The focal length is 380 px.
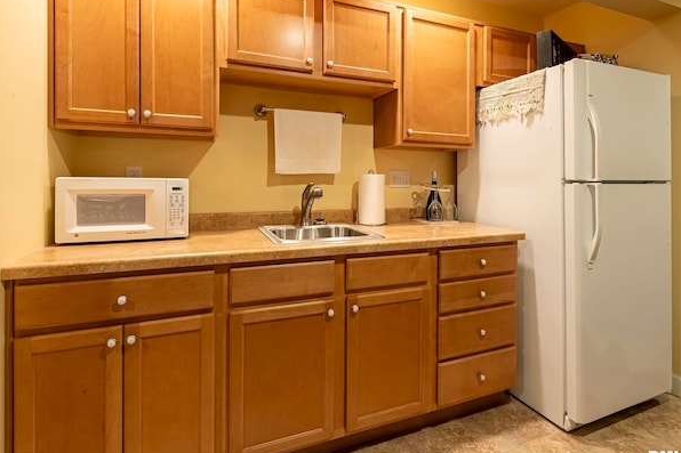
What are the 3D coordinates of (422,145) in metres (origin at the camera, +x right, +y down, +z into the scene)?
(0.47, -0.46, 2.17)

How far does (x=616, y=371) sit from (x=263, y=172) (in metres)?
2.06

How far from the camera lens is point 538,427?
188 centimetres

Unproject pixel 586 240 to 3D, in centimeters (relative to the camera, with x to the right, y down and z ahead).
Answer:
(115, 6, 177)

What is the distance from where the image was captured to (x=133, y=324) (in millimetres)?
1271

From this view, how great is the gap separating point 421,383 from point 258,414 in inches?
29.4

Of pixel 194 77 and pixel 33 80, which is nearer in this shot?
pixel 33 80

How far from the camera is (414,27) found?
6.75 feet

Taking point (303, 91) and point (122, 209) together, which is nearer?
point (122, 209)

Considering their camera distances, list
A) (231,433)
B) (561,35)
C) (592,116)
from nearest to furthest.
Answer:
(231,433), (592,116), (561,35)

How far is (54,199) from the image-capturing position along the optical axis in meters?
1.51

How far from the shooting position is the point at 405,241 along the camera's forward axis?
166cm

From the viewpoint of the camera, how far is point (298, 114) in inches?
83.7

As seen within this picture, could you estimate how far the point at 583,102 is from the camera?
5.69 feet

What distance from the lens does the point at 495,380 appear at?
1.93 m

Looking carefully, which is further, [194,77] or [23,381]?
[194,77]

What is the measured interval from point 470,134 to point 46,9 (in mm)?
2038

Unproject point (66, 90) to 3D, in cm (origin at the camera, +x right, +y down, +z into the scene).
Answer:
(-103, -51, 145)

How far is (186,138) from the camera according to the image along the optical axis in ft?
6.17

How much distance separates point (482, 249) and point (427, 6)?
160 cm

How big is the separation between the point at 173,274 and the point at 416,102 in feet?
5.00

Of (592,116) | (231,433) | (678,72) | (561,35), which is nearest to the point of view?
(231,433)

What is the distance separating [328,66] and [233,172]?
0.73 m
